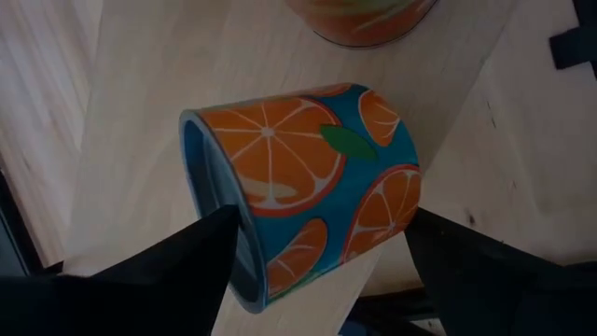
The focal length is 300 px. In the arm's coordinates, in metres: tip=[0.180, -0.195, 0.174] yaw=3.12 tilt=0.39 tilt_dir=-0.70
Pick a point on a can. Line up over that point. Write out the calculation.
Can: pixel (301, 155)
Spot straight below the gripper: (328, 223)
Error right in the picture: about -0.003 m
Error up in the picture: about 0.026 m
Picture right, in the arm's axes = (cos(yaw), sin(yaw)) = (cos(3.12), sin(3.12)) = (-1.000, 0.022)
Picture up, in the arm's axes = (-sin(yaw), cos(yaw)) = (-0.022, -1.000)
Move = error right * picture right + error up * picture up = -0.003 * (-1.000, 0.022) + 0.026 * (-0.022, -1.000) = (0.002, -0.026) m
New position = tip + move = (0.180, -0.195) + (0.002, -0.026) = (0.182, -0.221) m
Distance to move = sqrt(0.002^2 + (-0.026)^2) = 0.026 m
Already lined up (within 0.02 m)? 0.026 >= 0.02, so no
